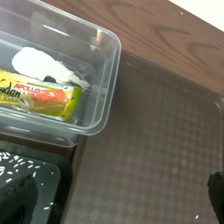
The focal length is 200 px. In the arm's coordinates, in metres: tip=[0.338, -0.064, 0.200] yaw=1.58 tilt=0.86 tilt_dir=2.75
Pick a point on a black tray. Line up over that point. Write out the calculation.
Black tray: pixel (55, 180)
Going straight down, the gripper lands at: (59, 179)
Offset right in the picture ≈ -0.005 m
Offset up in the picture ≈ -0.001 m
Picture right, in the arm's axes = (cos(yaw), sin(yaw)) = (cos(1.58), sin(1.58)) = (-0.009, 1.000)
Picture up, in the arm's axes = (-sin(yaw), cos(yaw)) = (-1.000, -0.009)
Move = offset right × picture right + offset up × picture up = -0.005 × (-0.009, 1.000) + (-0.001) × (-1.000, -0.009) = (0.001, -0.005) m
New position = tip + move = (0.338, -0.064) + (0.001, -0.005) = (0.339, -0.069) m
Distance to move = √(0.001² + (-0.005)²) = 0.005 m
Lined up to begin with (within 0.02 m)? 0.005 < 0.02, so yes
